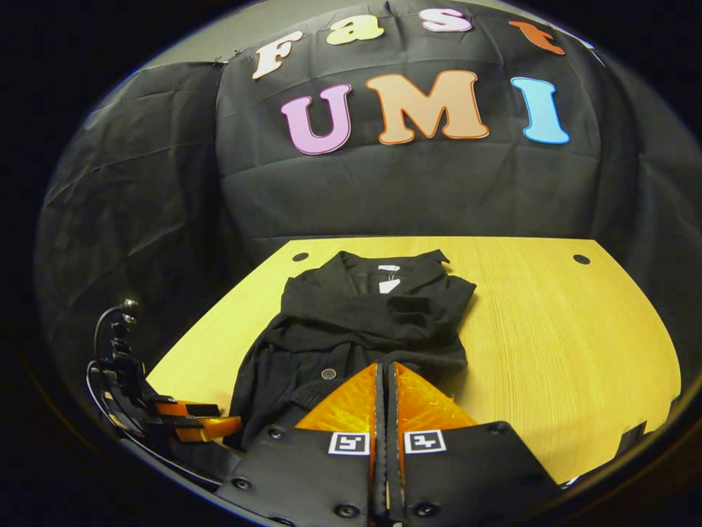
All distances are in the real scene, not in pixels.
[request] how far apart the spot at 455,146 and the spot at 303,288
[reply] 645 millimeters
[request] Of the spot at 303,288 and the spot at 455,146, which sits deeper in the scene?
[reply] the spot at 455,146
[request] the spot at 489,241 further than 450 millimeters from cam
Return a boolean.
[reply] true
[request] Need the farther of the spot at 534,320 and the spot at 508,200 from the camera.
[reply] the spot at 508,200
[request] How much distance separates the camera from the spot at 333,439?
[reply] 59 millimeters
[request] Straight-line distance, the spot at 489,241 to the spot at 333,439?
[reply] 710 millimeters
